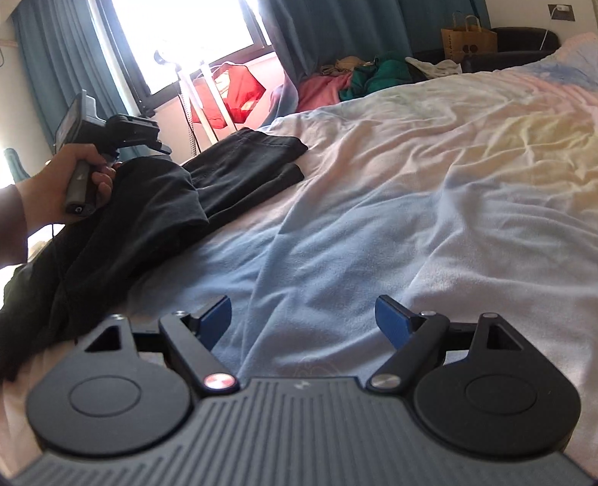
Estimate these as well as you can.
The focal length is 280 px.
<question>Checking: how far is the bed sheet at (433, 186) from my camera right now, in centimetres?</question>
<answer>The depth is 25.3 centimetres.</answer>
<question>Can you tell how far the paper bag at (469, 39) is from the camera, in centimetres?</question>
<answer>99.0 centimetres or so.</answer>
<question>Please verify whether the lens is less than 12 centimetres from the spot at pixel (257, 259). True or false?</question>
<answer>False.</answer>
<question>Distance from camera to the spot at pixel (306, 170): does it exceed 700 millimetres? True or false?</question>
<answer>False.</answer>
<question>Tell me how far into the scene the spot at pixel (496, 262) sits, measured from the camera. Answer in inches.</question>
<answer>5.9 inches from the camera.</answer>
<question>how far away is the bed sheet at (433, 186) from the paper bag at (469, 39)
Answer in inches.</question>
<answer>Around 56.9 inches.</answer>
